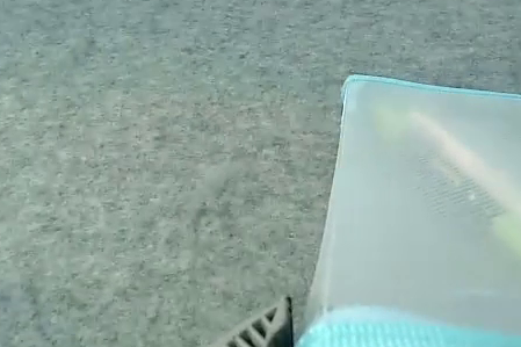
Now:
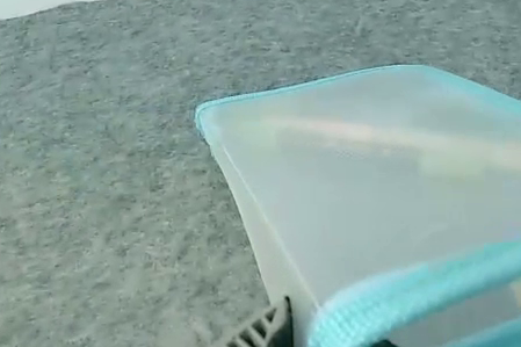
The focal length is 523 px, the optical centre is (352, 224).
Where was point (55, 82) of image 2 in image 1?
[343, 27]
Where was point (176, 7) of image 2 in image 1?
out of view
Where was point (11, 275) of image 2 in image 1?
[279, 190]
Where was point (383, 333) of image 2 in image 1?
moved
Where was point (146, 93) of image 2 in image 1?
[425, 59]
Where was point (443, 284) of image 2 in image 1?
moved
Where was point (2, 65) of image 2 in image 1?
out of view
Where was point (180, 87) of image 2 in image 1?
[458, 62]
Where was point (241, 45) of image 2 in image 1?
out of view
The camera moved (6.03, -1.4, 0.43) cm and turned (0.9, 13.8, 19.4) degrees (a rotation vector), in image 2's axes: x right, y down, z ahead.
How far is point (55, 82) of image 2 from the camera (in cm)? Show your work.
Same point in image 1: (343, 27)
Lens distortion: small
Without the rotation = (343, 27) rotated by (-0.9, -13.8, -19.4) degrees = (149, 63)
Shift in x = 149 - 55 = 94 px
Pixels from centre = 149 - 352 = -203 px
Depth = (focal length · move right - pixels from centre · move ahead) / shift = (523 · 6.03 - (-203) · 0.43) / 94 = (3153.69 - (-87.29)) / 94 = 3240.98 / 94 = 34.5 cm
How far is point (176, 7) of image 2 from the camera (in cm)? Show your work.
Same point in image 1: out of view, so can't triangulate
Estimated depth ≈ 39.5 cm
